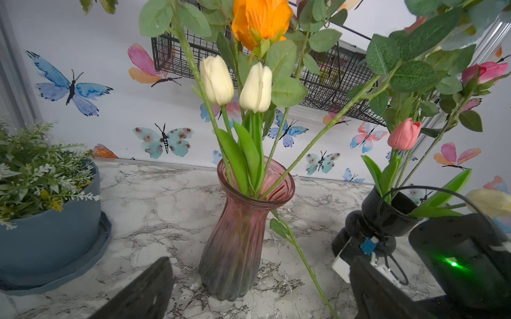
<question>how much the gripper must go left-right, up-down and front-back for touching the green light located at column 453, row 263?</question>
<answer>0.168 meters right; 0.053 meters down; 0.037 meters forward</answer>
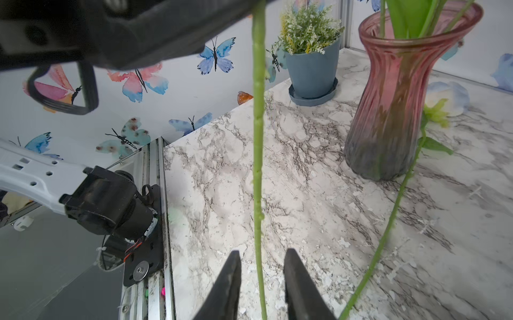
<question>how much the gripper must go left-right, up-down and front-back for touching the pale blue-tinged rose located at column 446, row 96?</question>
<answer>0.333 meters right; 0.038 meters up; 0.270 meters forward</answer>
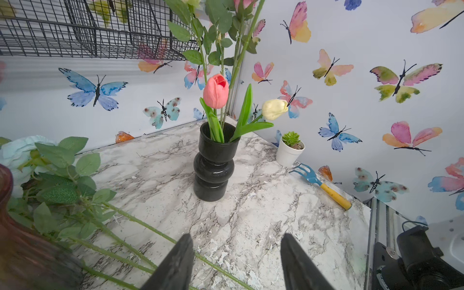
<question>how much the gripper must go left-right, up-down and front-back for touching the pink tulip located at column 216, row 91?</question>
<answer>0.023 meters left; 0.054 meters up; 0.154 meters forward</answer>
